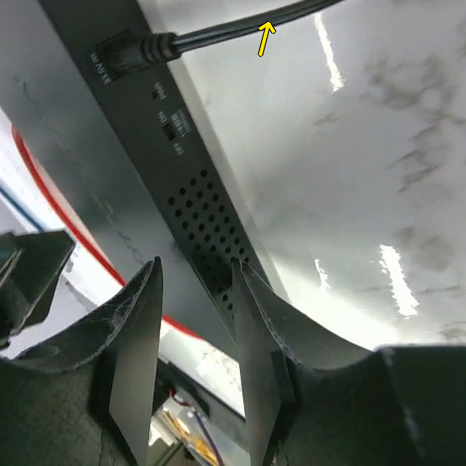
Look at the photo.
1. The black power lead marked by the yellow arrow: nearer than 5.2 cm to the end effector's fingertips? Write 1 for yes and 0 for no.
0
